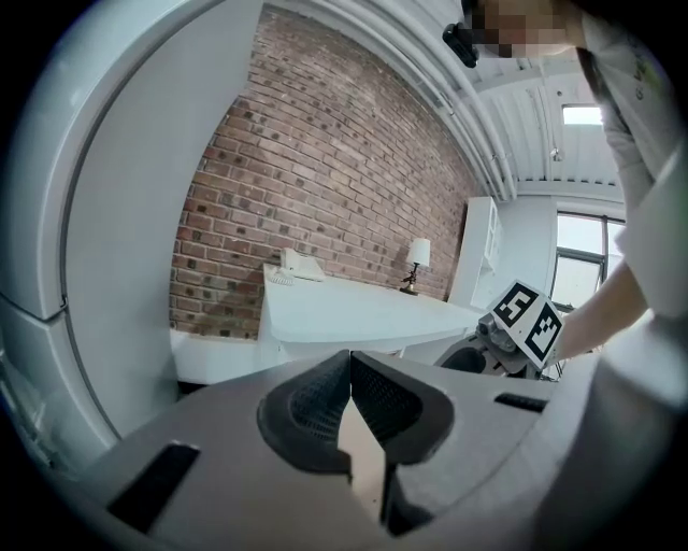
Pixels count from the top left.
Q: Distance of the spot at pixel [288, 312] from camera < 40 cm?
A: Yep.
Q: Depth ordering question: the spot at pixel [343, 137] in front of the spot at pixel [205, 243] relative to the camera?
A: Nope.
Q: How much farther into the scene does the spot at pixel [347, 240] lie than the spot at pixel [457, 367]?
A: The spot at pixel [347, 240] is farther by 66.2 cm.
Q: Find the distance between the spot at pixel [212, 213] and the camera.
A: 52.1 cm.
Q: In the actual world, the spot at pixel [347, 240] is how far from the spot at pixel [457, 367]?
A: Close to 75.6 cm.
